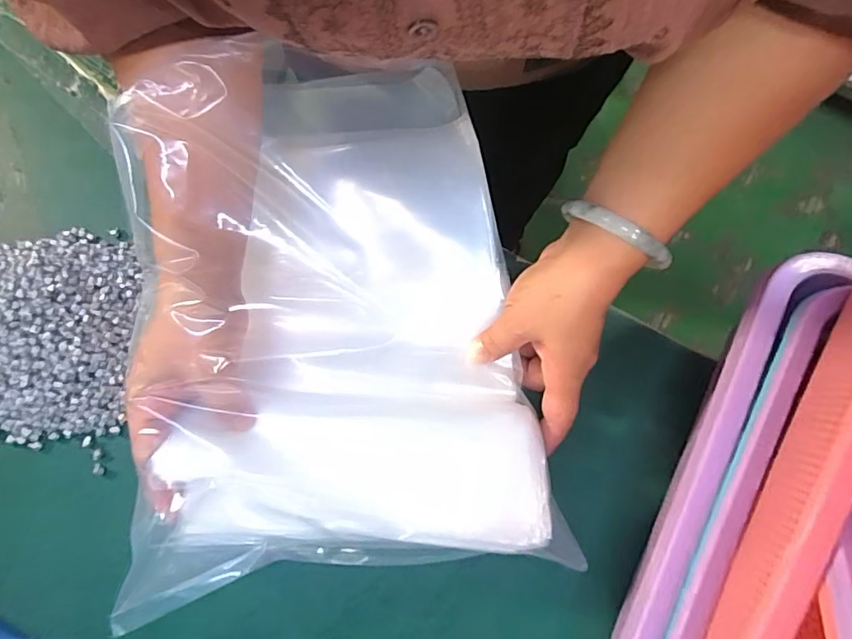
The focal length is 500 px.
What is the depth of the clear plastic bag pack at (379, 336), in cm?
35.7
